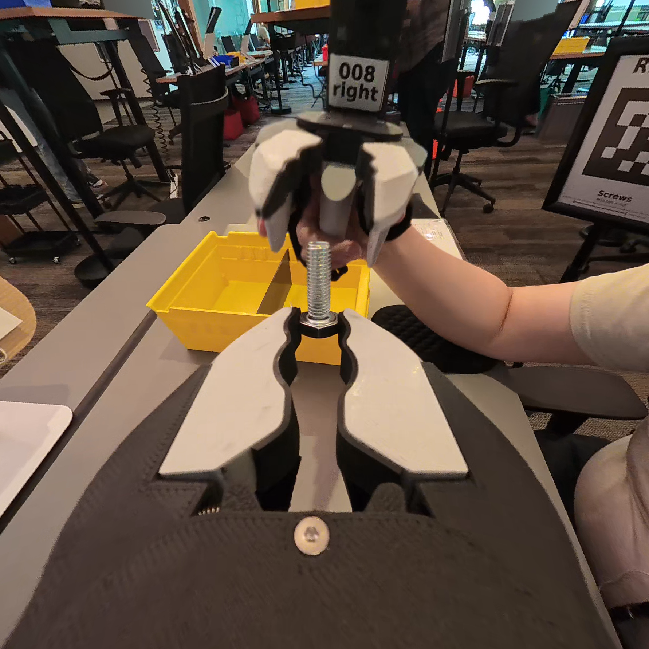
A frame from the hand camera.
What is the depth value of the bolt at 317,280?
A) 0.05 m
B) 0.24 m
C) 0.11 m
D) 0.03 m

C)

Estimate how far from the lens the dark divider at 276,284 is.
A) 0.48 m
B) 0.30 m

A)

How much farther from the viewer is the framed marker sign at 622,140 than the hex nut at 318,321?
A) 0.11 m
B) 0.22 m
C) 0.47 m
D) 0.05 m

C)

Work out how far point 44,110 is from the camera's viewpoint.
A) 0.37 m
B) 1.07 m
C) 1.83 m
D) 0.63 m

C)

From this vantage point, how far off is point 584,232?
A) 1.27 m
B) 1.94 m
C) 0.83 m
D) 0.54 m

B)

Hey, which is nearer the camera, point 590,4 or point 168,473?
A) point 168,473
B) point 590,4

A)

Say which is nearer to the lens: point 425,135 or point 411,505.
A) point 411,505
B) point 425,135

A)

